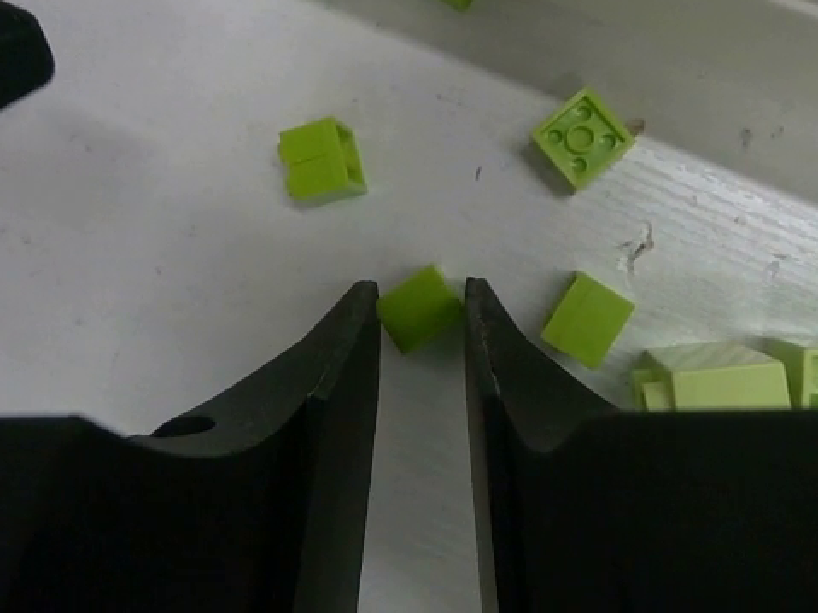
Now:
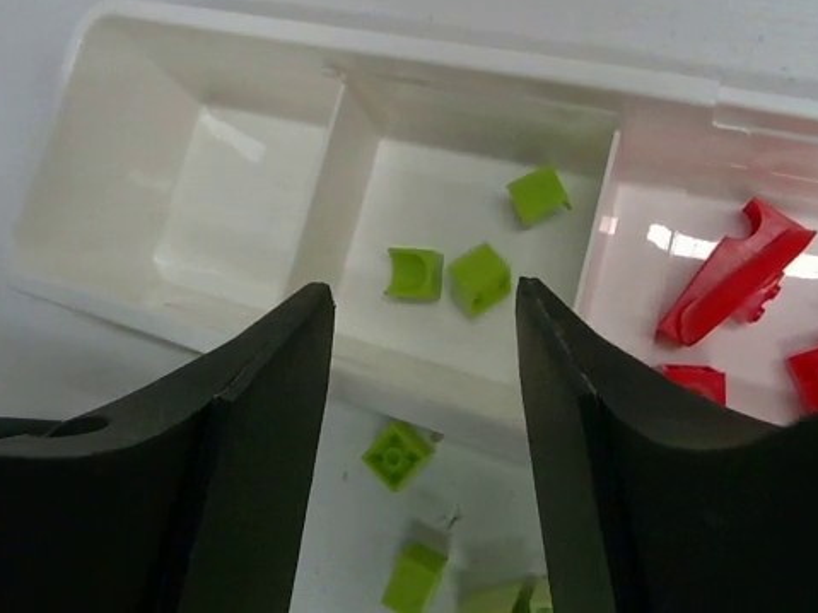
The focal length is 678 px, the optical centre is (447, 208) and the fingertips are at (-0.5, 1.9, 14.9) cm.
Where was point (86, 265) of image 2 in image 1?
out of view
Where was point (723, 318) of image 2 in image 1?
out of view
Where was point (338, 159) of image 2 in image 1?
out of view
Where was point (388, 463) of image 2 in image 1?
[572, 144]
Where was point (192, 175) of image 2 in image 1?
out of view
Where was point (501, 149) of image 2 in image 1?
out of view
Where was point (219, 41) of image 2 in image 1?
out of view
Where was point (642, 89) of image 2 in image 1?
out of view
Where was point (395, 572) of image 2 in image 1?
[564, 299]
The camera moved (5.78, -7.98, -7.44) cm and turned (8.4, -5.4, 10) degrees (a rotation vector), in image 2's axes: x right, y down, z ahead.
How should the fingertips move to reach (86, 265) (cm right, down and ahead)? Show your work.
Same point in image 1: out of view, so can't triangulate
Estimated depth ≈ 23.1 cm
Right of the camera = (x - centre x) * depth / focal length = (86 - 447) * 23.1 / 678 = -12.3 cm
Down from the camera = (y - centre y) * depth / focal length = (265 - 208) * 23.1 / 678 = 1.9 cm
From the fingertips = (right, down, depth) - fingertips = (-12.3, 1.9, 23.1) - (-0.5, 1.9, 14.9) = (-11.8, 0.0, 8.2) cm
Would the fingertips close on that exact spot? no
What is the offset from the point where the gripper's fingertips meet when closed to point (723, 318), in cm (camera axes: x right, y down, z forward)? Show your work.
Same point in image 1: out of view, so can't triangulate
Estimated depth ≈ 17.8 cm
Right of the camera = (x - centre x) * depth / focal length = (723 - 447) * 17.8 / 678 = 7.2 cm
Down from the camera = (y - centre y) * depth / focal length = (318 - 208) * 17.8 / 678 = 2.9 cm
From the fingertips = (right, down, depth) - fingertips = (7.2, 2.9, 17.8) - (-0.5, 1.9, 14.9) = (7.7, 1.0, 2.9) cm
Would the fingertips close on that exact spot? no
